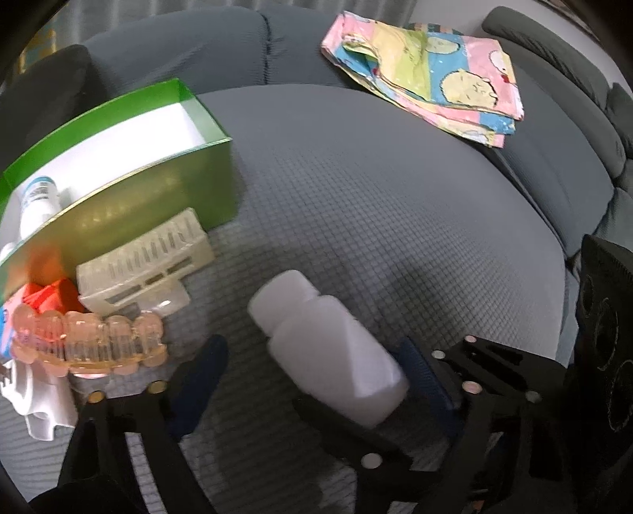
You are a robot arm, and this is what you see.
(1) I'm wondering whether the white bottle near column 328, row 354 is less wide than 2 centimeters.
Solution: no
(2) From this vantage point, how far off is the white bottle near column 328, row 354?
Solution: roughly 9.9 centimeters
(3) Depth estimate for the colourful cloth near column 445, row 89, please.
Solution: roughly 45.2 centimeters
